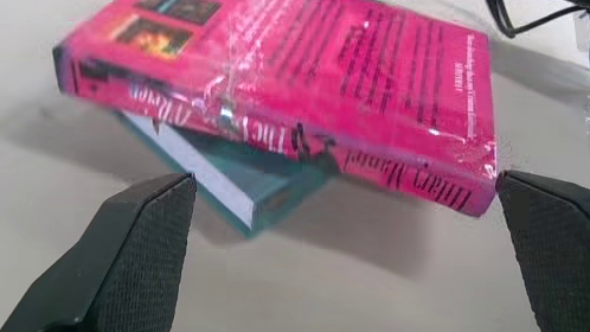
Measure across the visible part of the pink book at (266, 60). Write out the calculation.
Actual size ≈ 22.7 cm
Edge pixels: (101, 11), (492, 128)
Apparent size = sqrt((492 - 101)^2 + (128 - 11)^2) = 408 px
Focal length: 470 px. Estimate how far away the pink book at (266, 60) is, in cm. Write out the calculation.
Depth = focal length * actual size / apparent size = 470 * 22.7 / 408 = 26.1 cm
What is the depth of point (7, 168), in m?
0.24
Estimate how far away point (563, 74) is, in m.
0.45
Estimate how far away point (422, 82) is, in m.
0.28
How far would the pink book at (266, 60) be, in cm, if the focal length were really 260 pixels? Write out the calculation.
Depth = focal length * actual size / apparent size = 260 * 22.7 / 408 = 14.5 cm
